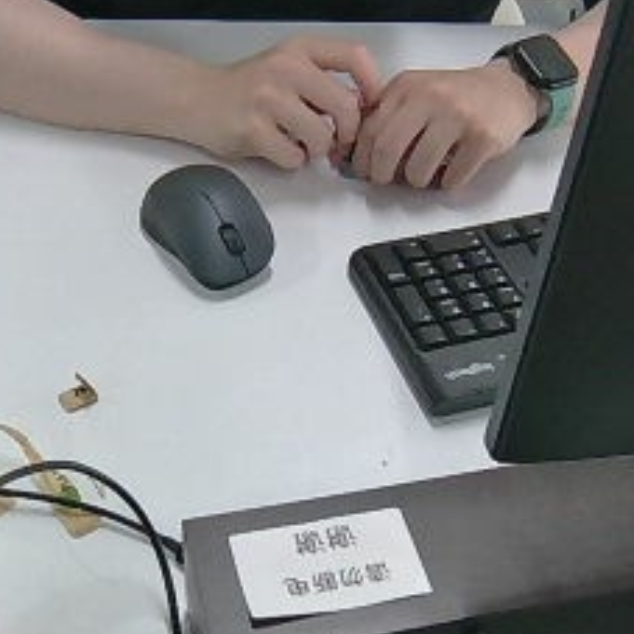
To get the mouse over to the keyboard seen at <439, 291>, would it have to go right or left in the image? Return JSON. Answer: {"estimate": "right"}
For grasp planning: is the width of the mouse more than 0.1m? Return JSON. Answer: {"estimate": false}
